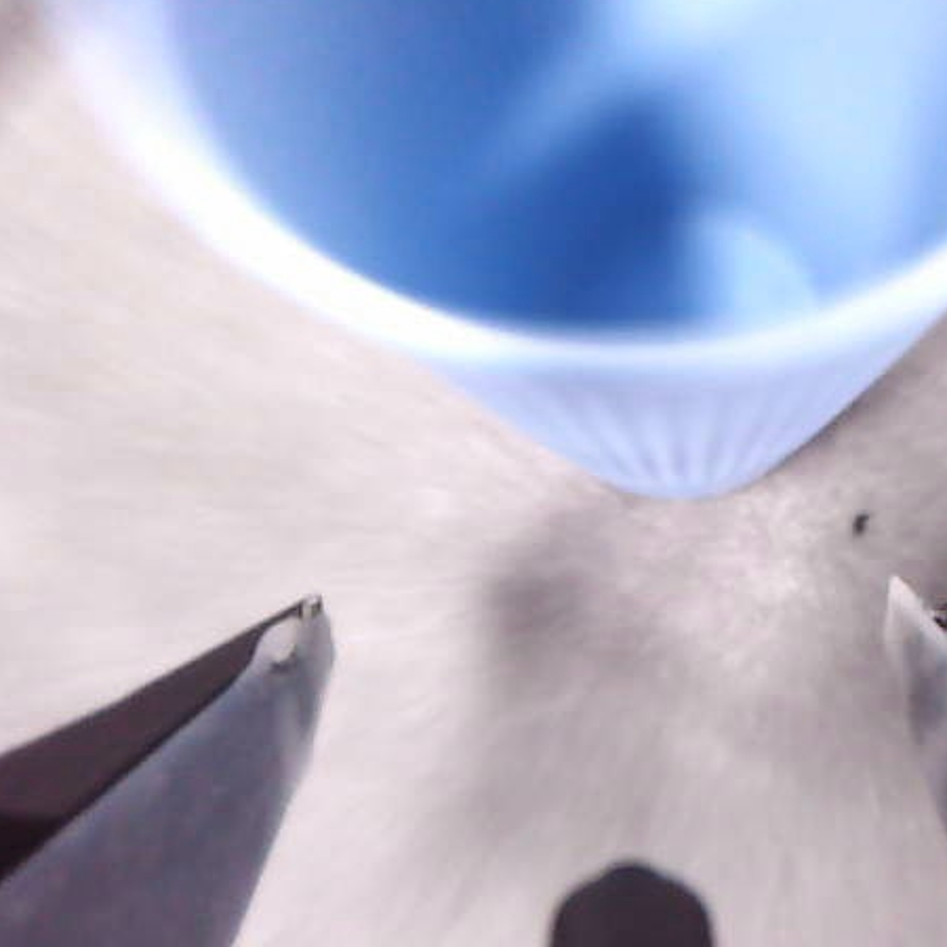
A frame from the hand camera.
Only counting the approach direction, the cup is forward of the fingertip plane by 5.0 centimetres.
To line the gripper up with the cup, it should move 0.7 centimetres right and 5.4 centimetres up.
